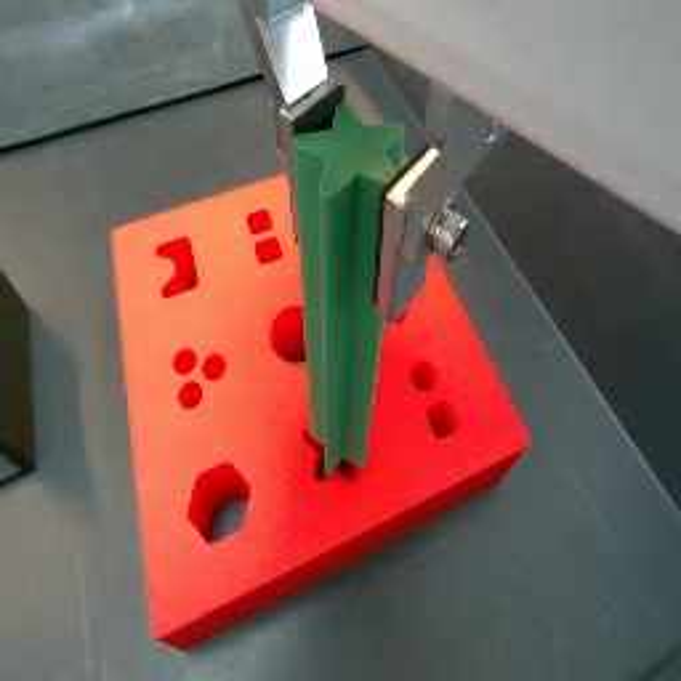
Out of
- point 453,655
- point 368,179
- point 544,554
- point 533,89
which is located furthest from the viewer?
point 544,554

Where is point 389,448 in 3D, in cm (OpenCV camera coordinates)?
(3.5, 5.0, 25.4)

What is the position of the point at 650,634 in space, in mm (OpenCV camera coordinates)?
(200, 139, 260)

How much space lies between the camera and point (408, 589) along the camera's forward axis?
26.7cm

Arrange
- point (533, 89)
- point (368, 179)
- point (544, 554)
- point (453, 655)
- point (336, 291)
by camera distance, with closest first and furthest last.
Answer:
1. point (533, 89)
2. point (368, 179)
3. point (336, 291)
4. point (453, 655)
5. point (544, 554)

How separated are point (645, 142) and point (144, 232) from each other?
32.7 cm

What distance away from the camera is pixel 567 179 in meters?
0.328

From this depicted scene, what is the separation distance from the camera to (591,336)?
1.082 ft

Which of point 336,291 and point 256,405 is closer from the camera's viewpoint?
point 336,291

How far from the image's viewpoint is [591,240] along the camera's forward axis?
318 millimetres

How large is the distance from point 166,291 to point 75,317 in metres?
0.105

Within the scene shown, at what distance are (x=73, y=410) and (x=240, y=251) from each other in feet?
0.513

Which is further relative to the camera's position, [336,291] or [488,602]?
[488,602]

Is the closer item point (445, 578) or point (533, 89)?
point (533, 89)

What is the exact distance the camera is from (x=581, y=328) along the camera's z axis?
1.103 feet

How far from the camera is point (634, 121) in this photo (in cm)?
6.0

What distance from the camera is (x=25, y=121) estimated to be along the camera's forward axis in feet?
1.428

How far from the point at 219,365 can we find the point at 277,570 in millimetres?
111

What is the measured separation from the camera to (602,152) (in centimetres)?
6.5

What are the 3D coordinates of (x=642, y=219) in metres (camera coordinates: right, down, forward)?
(0.214, -0.063, 0.285)

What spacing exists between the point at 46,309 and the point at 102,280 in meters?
0.047

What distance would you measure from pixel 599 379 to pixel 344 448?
23.2cm

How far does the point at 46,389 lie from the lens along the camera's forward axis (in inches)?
12.55
